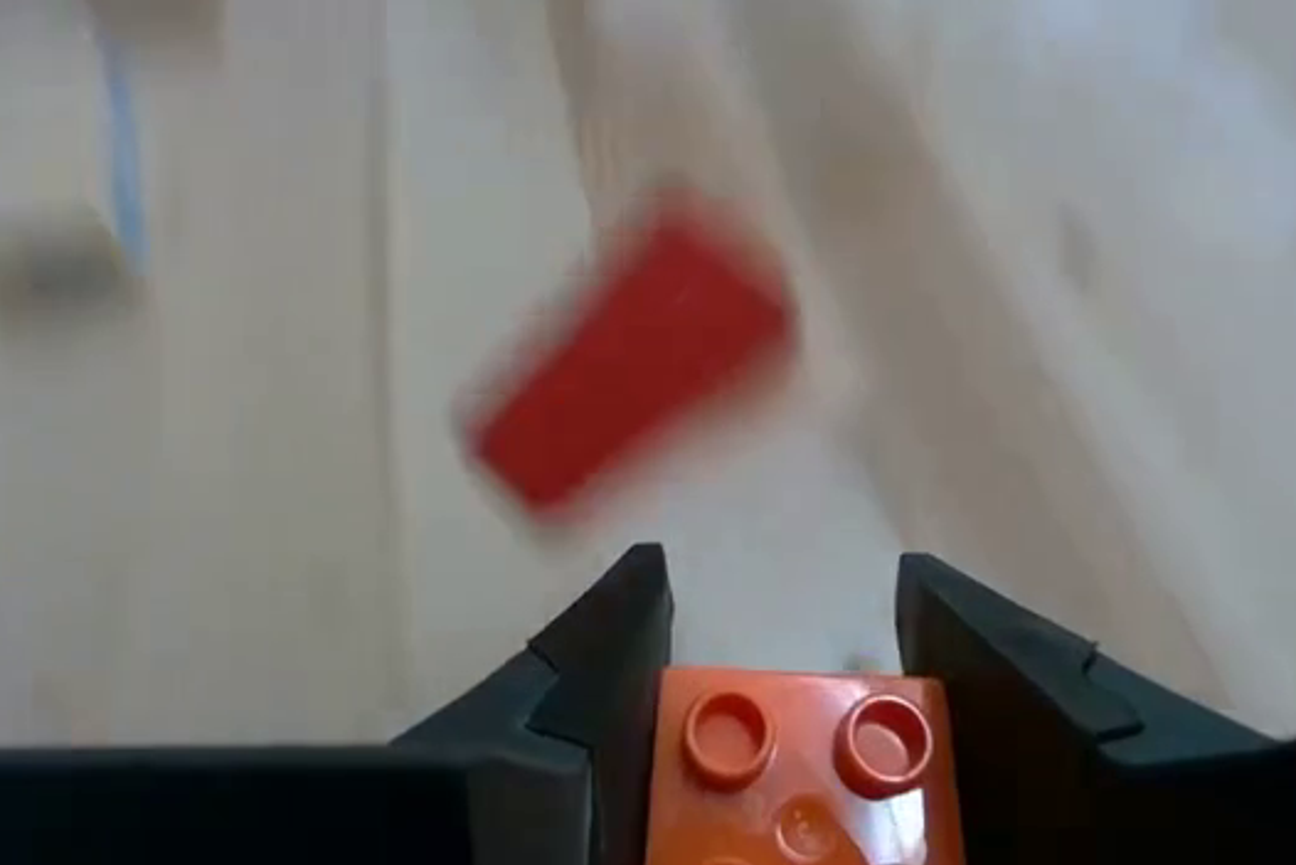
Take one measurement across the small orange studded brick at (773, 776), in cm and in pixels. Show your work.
Real size: about 3.0 cm
Endpoints: (654, 776), (952, 776)
Size in the image = 952 - 654 = 298 px
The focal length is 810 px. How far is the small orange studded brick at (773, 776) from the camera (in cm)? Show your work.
Depth = focal length * real size / size in the image = 810 * 3.0 / 298 = 8.2 cm
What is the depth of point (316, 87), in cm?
20.2
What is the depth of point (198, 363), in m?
0.155
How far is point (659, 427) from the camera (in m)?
0.148
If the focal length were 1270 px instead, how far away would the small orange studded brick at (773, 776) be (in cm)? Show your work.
Depth = focal length * real size / size in the image = 1270 * 3.0 / 298 = 12.8 cm
